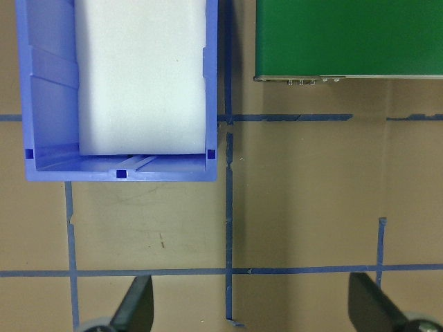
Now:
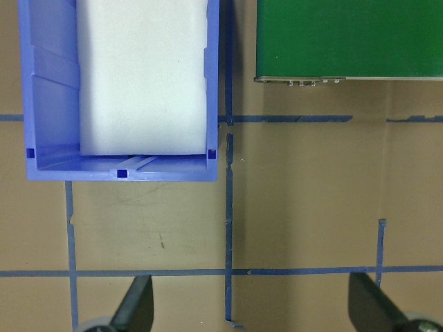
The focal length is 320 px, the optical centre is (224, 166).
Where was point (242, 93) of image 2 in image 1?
[242, 92]
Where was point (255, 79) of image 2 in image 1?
[255, 79]
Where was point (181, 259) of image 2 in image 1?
[181, 259]
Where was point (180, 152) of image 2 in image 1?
[179, 152]
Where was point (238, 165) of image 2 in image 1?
[238, 164]
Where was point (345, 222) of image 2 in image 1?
[345, 221]
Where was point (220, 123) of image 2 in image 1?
[219, 122]
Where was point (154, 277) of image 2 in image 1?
[154, 276]
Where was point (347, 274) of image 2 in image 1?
[347, 273]
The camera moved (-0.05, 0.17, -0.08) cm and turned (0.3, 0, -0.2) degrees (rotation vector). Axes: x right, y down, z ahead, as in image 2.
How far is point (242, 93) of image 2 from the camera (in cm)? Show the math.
Match in image 1: (242, 92)
Lens distortion: small
Corrected for the turn = (242, 92) rotated by (-0.3, 0, 0.2) degrees = (242, 94)
Parallax in y = 94 - 93 = 1 px, too small to triangulate
Estimated depth ≈ 46.4 cm
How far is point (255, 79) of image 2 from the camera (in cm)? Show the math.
Match in image 1: (255, 79)
Lens distortion: small
Corrected for the turn = (255, 79) rotated by (-0.3, 0, 0.2) degrees = (255, 81)
Parallax in y = 81 - 79 = 2 px, too small to triangulate
Estimated depth ≈ 40.8 cm
